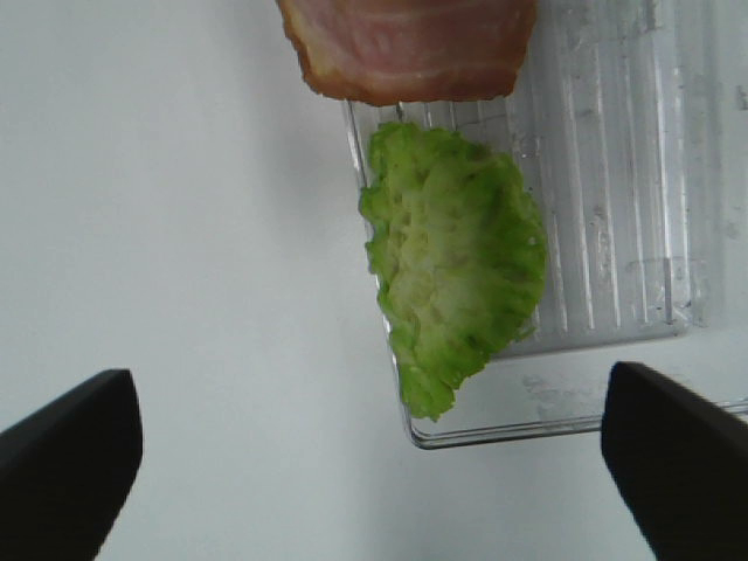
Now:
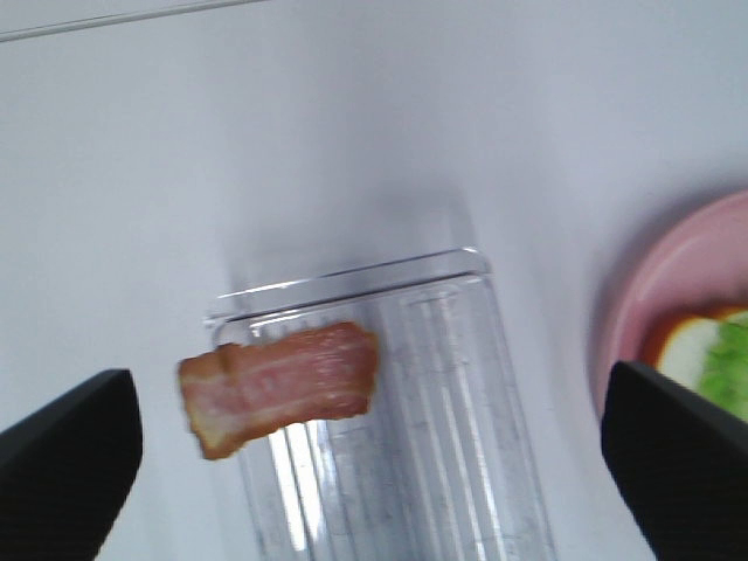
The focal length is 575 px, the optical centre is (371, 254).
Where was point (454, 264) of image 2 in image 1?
out of view
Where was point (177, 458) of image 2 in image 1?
[267, 147]
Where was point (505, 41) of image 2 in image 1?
out of view
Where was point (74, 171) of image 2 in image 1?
out of view
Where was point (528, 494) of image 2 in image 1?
[715, 212]
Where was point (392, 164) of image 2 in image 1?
out of view
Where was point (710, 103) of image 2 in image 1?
out of view
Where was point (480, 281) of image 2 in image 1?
out of view
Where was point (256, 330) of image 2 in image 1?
out of view
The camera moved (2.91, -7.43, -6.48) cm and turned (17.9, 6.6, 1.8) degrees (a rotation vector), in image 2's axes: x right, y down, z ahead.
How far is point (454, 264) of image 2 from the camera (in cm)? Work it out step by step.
Match in image 1: out of view, so can't triangulate
Depth ≈ 31.6 cm
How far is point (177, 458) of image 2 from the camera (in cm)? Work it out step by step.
Match in image 1: (267, 147)
Lens distortion: small
Without the rotation = (267, 147) rotated by (-17.9, -6.6, -1.8) degrees = (197, 332)
Parallax in y = 332 − 458 = -126 px
Pixels from centre = 332 − 254 = 78 px
Depth = (focal length × move down − pixels from centre × move ahead) ÷ parallax = (575 × (-7.43) − 78 × (-6.48)) ÷ (-126) = (-4272.25 − (-505.44)) ÷ (-126) = -3766.81 ÷ (-126) = 29.9 cm
